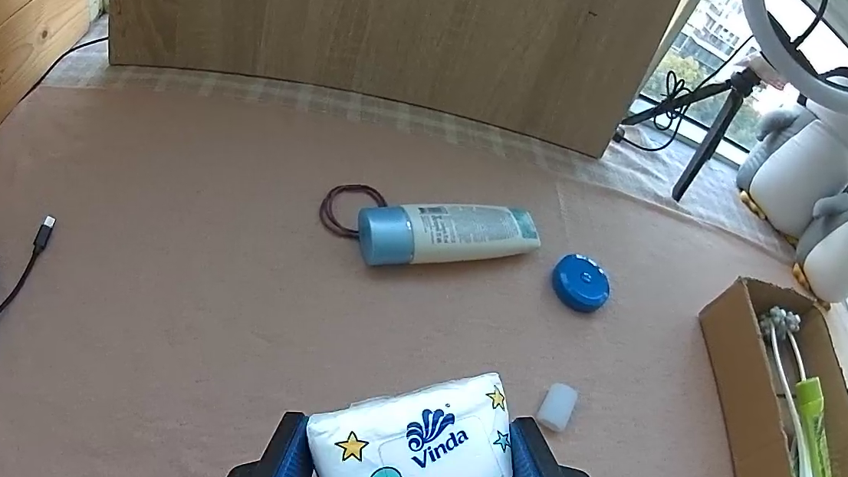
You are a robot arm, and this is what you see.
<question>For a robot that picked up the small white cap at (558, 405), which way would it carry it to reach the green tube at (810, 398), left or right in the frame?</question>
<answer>right</answer>
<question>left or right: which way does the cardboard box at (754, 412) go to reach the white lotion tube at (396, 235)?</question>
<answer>left</answer>
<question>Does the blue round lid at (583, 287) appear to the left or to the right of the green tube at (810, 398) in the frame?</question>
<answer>left</answer>
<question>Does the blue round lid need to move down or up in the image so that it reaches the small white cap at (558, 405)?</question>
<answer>down</answer>
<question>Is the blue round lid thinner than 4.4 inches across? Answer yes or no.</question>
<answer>yes</answer>
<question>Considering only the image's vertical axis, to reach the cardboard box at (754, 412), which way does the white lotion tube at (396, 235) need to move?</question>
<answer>down</answer>
